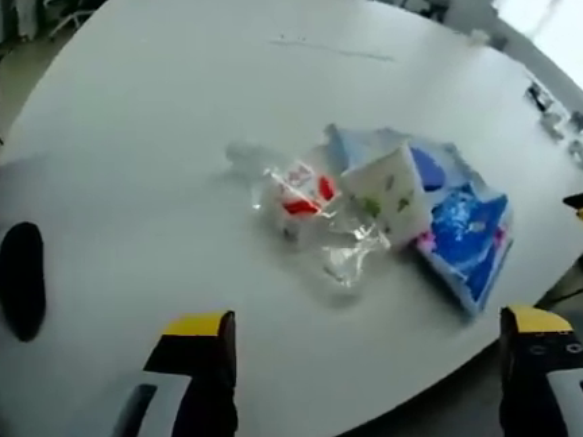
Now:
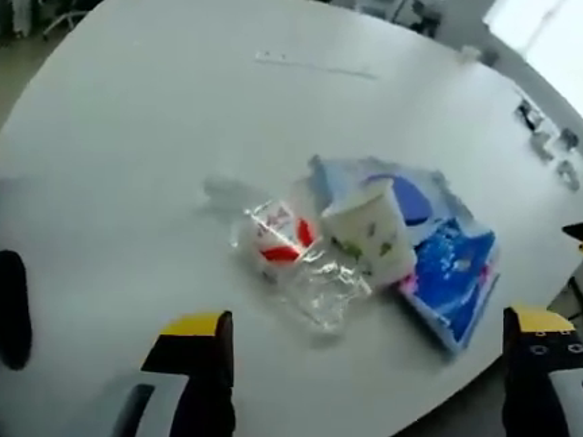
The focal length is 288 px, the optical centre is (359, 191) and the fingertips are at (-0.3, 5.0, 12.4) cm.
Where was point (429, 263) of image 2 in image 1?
[445, 224]
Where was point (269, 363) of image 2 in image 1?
[286, 326]
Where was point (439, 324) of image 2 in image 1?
[456, 280]
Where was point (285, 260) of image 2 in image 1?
[307, 213]
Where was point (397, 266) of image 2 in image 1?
[414, 222]
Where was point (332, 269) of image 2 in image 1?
[351, 224]
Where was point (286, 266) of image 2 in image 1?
[308, 220]
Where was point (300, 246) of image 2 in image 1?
[321, 200]
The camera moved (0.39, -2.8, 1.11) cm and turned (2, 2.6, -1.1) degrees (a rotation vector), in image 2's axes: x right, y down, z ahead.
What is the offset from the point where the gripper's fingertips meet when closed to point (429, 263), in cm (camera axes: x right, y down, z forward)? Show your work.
In image 1: (445, 224)
Lens distortion: too large to triangulate
Depth ≈ 29.1 cm
Right of the camera ≈ 7.5 cm
Down from the camera ≈ 7.6 cm
From the fingertips = (right, down, depth) - fingertips = (7.5, 7.6, 29.1) - (-0.3, 5.0, 12.4) = (7.8, 2.6, 16.7) cm
Would closing now pinch that exact spot? no
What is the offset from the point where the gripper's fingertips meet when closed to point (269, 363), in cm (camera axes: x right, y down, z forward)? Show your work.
In image 1: (286, 326)
Lens distortion: too large to triangulate
Depth ≈ 19.2 cm
Right of the camera ≈ -7.2 cm
Down from the camera ≈ 13.8 cm
From the fingertips = (right, down, depth) - fingertips = (-7.2, 13.8, 19.2) - (-0.3, 5.0, 12.4) = (-6.9, 8.8, 6.8) cm
Would closing now pinch that exact spot? no
